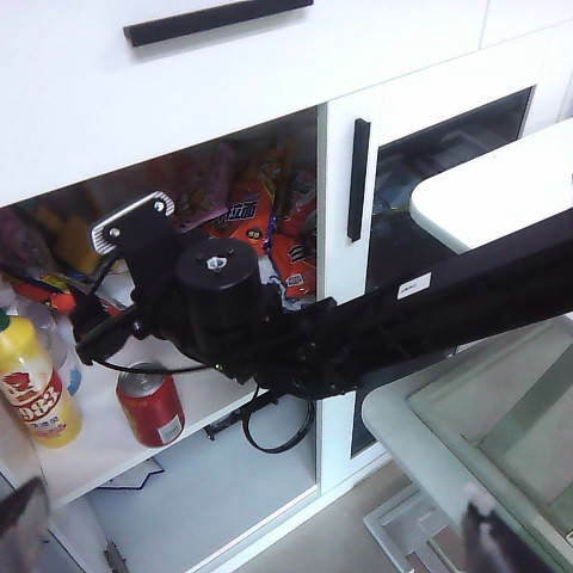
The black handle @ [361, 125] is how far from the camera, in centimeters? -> 53.6 centimeters
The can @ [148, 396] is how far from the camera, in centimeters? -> 62.5 centimeters
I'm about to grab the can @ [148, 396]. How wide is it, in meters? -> 0.063 meters
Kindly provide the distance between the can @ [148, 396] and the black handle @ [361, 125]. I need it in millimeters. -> 381 millimeters
